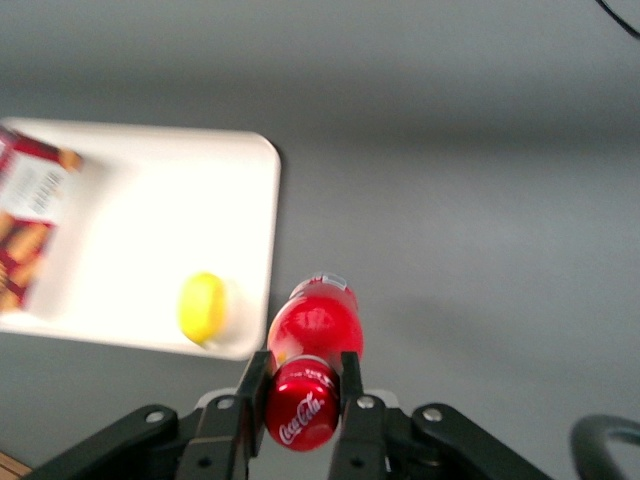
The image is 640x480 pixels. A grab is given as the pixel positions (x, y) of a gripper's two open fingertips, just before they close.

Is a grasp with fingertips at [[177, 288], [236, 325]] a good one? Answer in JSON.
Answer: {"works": true}

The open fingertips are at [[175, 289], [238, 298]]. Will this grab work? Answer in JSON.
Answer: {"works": true}

